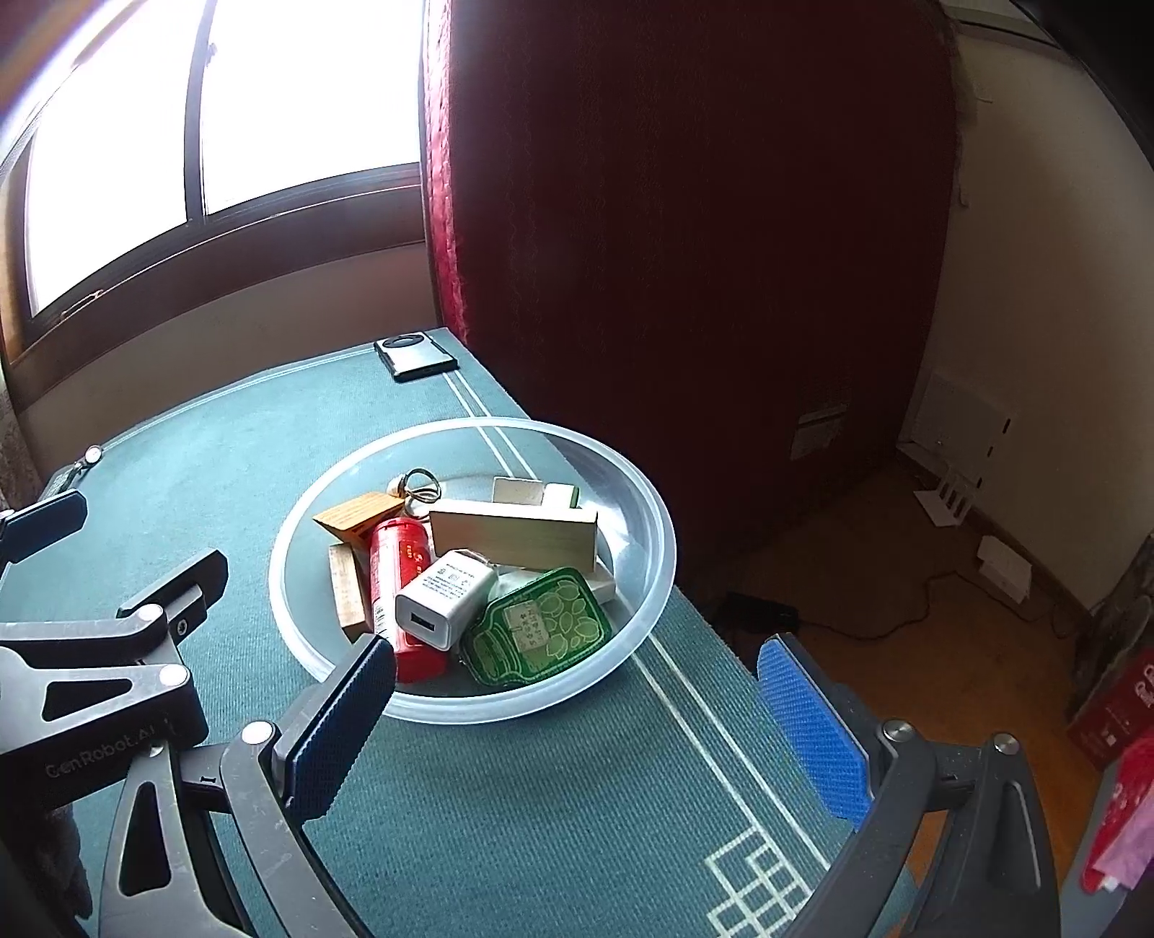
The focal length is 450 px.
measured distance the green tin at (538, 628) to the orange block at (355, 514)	5 inches
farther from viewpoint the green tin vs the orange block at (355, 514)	the orange block
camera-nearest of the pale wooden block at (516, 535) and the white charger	the white charger
